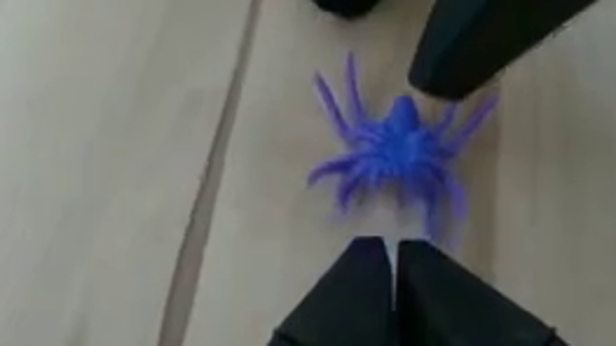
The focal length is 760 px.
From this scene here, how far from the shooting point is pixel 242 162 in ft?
0.393

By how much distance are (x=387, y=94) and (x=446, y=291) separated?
4.9cm

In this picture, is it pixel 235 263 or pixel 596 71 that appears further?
pixel 596 71

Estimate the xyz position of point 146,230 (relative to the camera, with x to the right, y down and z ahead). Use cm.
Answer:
(-2.4, 0.8, 11.3)

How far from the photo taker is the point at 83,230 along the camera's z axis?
0.370ft

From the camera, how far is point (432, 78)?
10.9cm

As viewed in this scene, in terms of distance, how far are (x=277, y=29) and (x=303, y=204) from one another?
0.034 metres

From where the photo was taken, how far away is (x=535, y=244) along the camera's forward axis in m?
0.117

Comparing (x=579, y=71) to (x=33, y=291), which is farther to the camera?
(x=579, y=71)

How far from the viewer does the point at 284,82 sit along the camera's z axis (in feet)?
0.418

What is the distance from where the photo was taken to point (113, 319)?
107 mm

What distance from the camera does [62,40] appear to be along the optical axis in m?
0.128

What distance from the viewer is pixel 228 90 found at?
0.126 meters

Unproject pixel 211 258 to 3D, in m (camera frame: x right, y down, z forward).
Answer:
(-0.014, 0.012, 0.112)

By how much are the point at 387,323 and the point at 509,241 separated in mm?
44

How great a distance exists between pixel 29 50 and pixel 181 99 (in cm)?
2.7

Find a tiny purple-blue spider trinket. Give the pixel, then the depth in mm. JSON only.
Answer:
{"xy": [394, 153], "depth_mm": 122}
